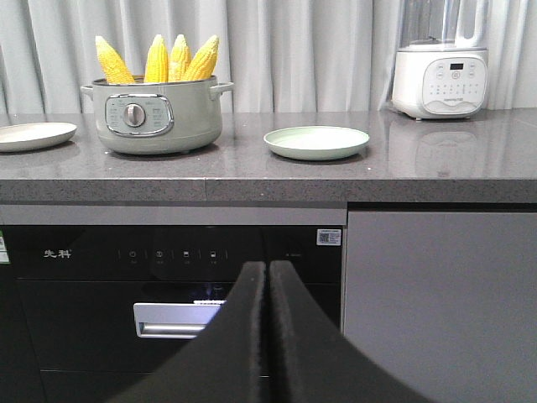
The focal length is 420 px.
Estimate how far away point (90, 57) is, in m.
1.233
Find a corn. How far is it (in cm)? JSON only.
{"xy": [158, 61], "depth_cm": 88.7}
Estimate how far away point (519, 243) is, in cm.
66.6
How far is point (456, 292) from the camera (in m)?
0.706
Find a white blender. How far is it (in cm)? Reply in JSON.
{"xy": [440, 63], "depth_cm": 97.3}
